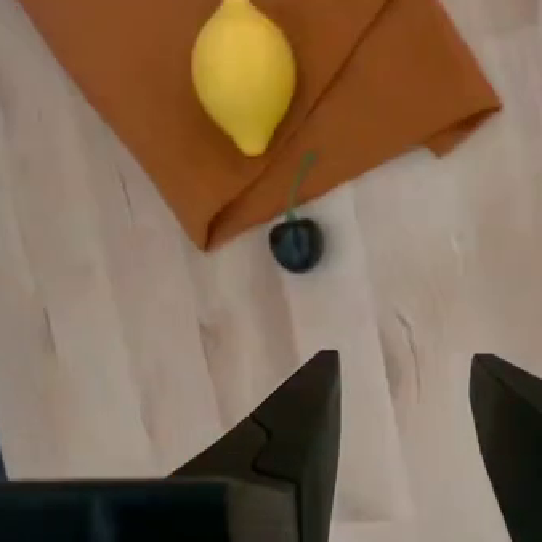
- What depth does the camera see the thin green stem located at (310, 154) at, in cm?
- 24.2 cm.
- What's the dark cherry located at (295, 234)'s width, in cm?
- 2.4 cm.
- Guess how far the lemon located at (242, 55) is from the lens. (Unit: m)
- 0.212 m.
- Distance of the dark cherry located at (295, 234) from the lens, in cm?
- 23.6 cm.
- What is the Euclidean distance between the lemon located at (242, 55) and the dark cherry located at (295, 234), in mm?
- 78 mm.
